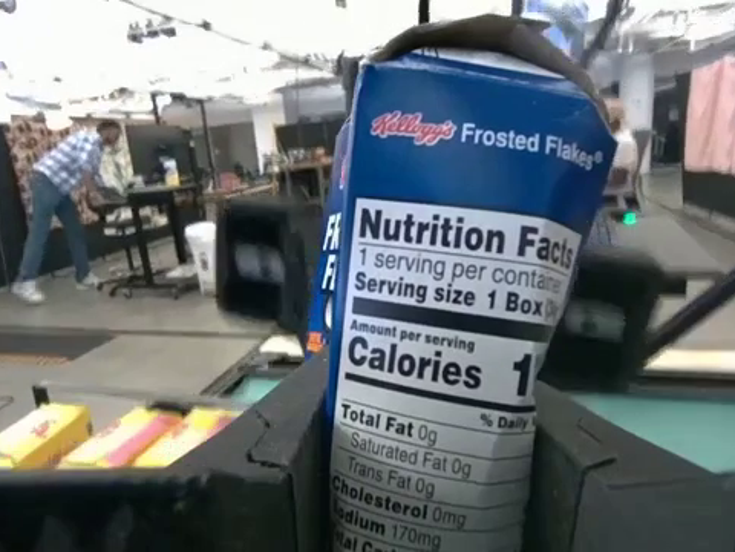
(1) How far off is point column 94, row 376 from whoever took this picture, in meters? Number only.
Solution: 2.92
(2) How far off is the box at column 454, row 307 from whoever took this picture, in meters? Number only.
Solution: 0.07
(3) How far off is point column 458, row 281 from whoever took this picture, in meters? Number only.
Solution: 0.07
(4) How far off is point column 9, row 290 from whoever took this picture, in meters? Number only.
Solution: 5.02
